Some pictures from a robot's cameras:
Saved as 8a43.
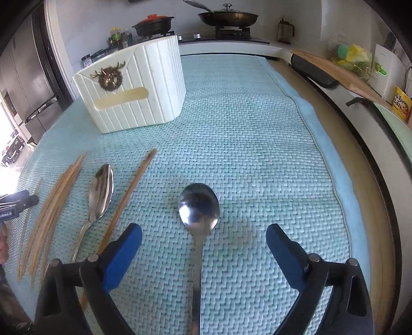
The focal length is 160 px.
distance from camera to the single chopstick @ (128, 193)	158 millimeters.
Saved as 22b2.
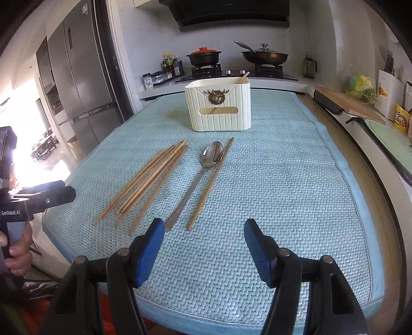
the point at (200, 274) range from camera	159 millimeters.
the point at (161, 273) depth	163 millimeters.
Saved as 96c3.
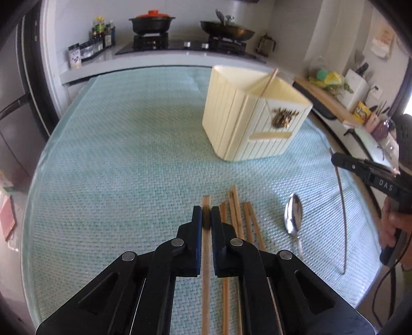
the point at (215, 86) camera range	222 millimeters.
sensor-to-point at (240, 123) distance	202 millimeters.
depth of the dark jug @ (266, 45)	831 millimeters.
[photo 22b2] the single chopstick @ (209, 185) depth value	256 millimeters.
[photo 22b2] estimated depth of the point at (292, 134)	350 millimeters.
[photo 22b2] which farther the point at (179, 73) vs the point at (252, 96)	The point at (179, 73).
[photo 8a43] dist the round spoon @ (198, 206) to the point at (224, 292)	73 millimeters.
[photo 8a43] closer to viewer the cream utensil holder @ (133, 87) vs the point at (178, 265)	The point at (178, 265).
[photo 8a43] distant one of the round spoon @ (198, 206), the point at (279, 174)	The point at (279, 174).
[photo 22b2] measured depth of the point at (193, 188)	263 millimeters.
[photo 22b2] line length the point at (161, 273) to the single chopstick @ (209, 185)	153 millimeters.
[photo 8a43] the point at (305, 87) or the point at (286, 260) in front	The point at (286, 260).
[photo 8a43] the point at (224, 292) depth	100 millimeters.
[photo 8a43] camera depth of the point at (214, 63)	410 millimeters.
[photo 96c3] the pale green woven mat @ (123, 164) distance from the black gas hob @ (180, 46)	685 millimeters.
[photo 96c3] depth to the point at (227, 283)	152 millimeters.
